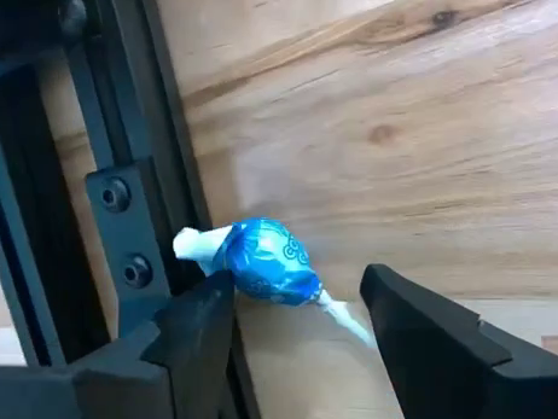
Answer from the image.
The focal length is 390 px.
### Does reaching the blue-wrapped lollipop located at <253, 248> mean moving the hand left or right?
left

